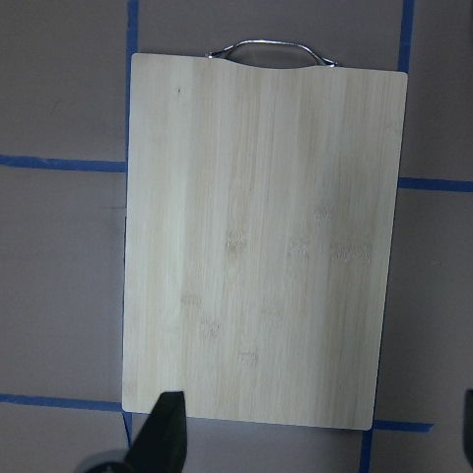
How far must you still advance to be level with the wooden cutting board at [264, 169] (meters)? 0.262 m
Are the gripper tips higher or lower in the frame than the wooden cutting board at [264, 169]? lower
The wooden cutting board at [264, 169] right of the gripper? nope
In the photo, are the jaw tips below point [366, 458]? nope
